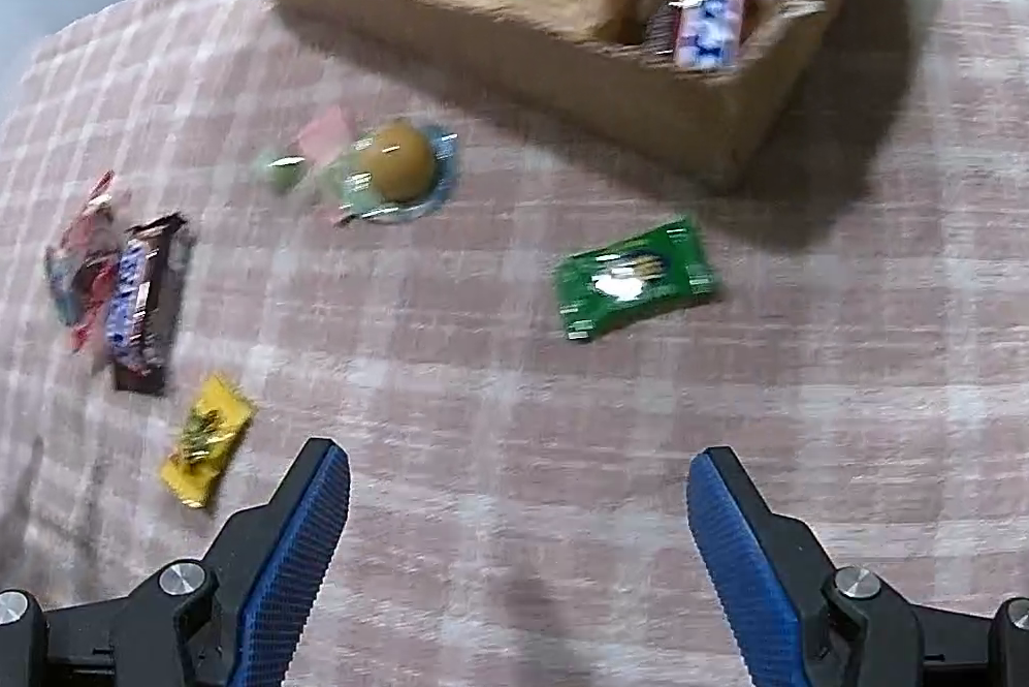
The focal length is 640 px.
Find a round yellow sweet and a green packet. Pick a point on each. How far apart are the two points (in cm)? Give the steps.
Round yellow sweet: pixel (402, 161), depth ~ 21.2 cm
Green packet: pixel (619, 283), depth ~ 18.7 cm
Offset in the image plane ~ 8.1 cm
Depth offset = 21.2 - 18.7 = 2.5 cm
Distance = sqrt(offset in the image plane**2 + depth offset**2) = sqrt(8.1**2 + 2.5**2) = 8.5 cm
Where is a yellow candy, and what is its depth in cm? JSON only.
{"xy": [218, 418], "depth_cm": 21.5}
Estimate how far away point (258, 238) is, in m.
0.24
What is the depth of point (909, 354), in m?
0.16
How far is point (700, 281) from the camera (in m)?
0.18
